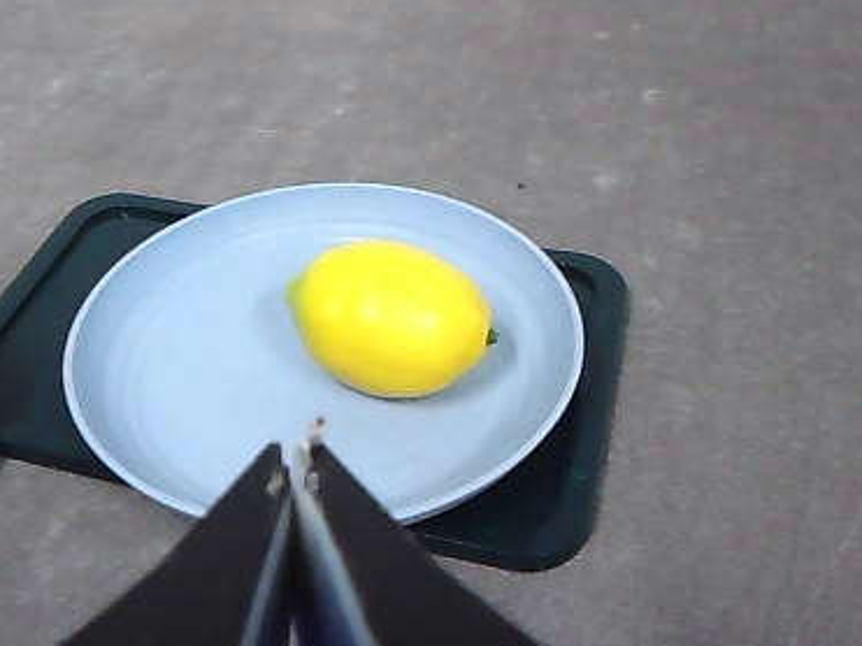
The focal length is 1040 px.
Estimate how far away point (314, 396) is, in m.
0.411
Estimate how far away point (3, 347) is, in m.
0.460
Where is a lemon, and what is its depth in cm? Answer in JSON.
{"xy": [393, 317], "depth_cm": 37.5}
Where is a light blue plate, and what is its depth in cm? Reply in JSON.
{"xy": [191, 370], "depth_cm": 42.7}
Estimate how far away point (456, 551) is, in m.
0.359
